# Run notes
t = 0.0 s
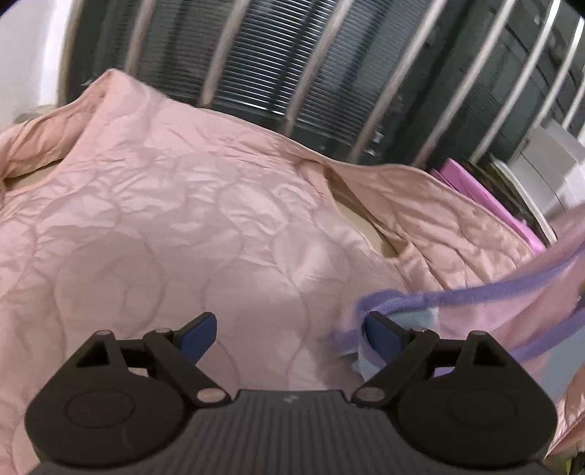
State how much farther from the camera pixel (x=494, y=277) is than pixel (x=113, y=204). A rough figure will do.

around 9 cm

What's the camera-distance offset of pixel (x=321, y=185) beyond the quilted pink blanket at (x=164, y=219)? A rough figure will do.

around 15 cm

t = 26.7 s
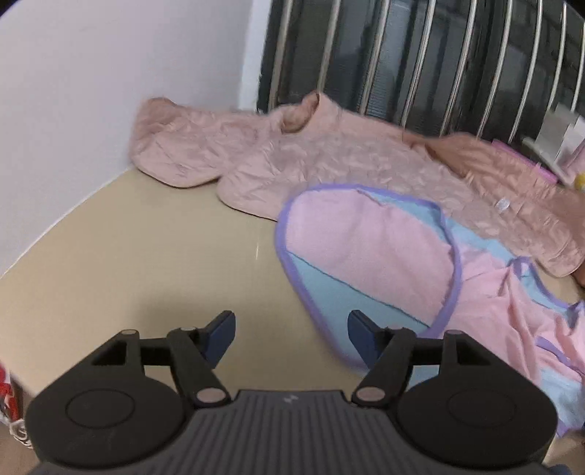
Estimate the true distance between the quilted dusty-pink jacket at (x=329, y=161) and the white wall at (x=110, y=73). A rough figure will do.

around 38 cm

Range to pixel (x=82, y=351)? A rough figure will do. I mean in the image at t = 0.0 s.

around 6 cm

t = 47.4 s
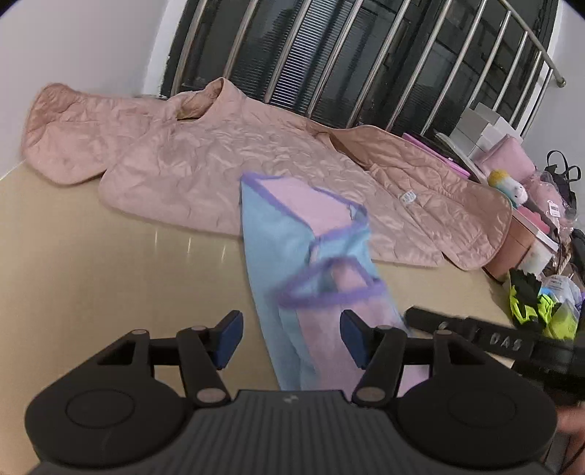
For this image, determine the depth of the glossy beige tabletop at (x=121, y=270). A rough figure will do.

around 19 cm

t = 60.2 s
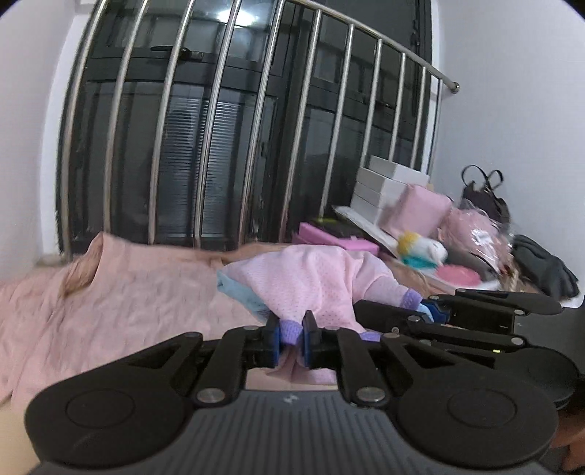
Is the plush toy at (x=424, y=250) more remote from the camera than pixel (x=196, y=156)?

no

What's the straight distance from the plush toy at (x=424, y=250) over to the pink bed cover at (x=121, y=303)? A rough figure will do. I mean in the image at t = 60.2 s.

around 64 cm

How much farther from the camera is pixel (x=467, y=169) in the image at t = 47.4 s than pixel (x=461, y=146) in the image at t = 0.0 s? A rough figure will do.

18 cm

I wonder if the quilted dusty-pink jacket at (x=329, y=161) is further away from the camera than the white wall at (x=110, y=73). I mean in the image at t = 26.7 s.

yes

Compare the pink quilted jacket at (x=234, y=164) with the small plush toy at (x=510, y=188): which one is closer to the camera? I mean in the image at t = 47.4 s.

the pink quilted jacket

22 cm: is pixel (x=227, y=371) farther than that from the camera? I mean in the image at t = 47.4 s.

no

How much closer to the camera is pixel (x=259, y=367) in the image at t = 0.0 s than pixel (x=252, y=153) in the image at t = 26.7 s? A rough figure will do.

21 cm

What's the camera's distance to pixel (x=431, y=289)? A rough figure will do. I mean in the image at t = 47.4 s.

around 34 cm

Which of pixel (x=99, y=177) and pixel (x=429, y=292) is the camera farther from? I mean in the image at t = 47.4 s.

pixel (x=429, y=292)

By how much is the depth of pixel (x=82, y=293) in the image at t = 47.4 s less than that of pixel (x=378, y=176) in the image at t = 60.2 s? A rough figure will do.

59 cm

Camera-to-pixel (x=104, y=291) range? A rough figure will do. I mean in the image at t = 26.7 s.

around 19 cm

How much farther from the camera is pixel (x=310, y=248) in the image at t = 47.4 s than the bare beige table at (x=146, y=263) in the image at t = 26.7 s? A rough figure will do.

7 cm

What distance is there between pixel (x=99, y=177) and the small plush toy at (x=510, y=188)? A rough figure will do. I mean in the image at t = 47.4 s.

around 79 cm

